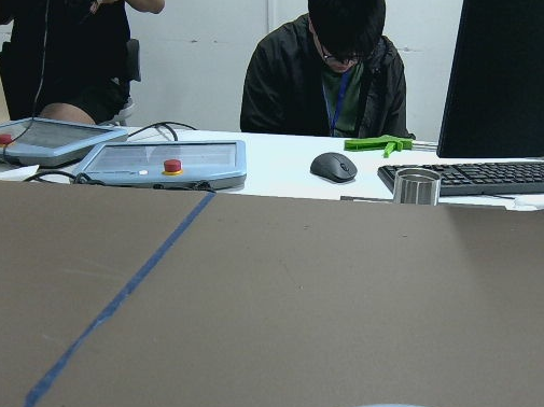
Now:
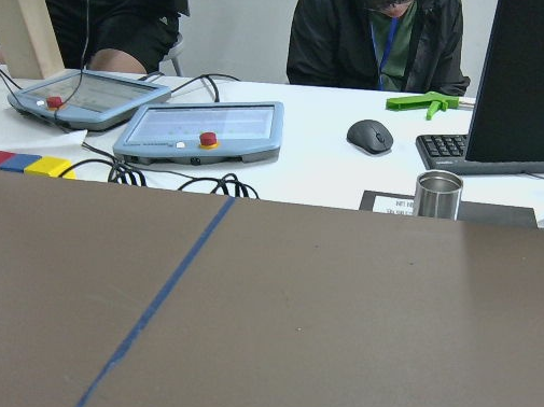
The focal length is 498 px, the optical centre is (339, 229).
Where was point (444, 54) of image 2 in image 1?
[391, 109]
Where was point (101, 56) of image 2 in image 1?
[50, 109]
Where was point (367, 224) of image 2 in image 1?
[354, 209]
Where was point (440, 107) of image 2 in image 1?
[395, 147]
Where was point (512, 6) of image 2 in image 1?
[478, 3]
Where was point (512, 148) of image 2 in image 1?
[482, 143]
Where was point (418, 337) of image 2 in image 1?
[428, 288]
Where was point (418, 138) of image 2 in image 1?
[380, 169]
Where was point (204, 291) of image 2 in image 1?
[194, 262]
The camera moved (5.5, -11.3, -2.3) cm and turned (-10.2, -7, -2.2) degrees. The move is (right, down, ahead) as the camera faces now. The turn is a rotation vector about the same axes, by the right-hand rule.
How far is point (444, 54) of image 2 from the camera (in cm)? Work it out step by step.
In image 1: (391, 109)
Lens distortion: small
Corrected for the turn = (391, 109) rotated by (10.2, 7, 2.2) degrees = (466, 9)
Parallax in y = 9 - 54 = -45 px
Pixels from centre = 9 - 229 = -220 px
Depth = (focal length × move down - pixels from centre × move ahead) / parallax = (498 × (-11.3) - (-220) × (-2.3)) / (-45) = (-5627.4 - 506) / (-45) = -6133.4 / (-45) = 136.3 cm
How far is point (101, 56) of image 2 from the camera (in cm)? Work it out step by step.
In image 1: (50, 109)
Lens distortion: small
Corrected for the turn = (50, 109) rotated by (10.2, 7, 2.2) degrees = (118, 11)
Parallax in y = 11 - 56 = -45 px
Pixels from centre = 11 - 229 = -218 px
Depth = (focal length × move down - pixels from centre × move ahead) / parallax = (498 × (-11.3) - (-218) × (-2.3)) / (-45) = (-5627.4 - 501.4) / (-45) = -6128.8 / (-45) = 136.2 cm
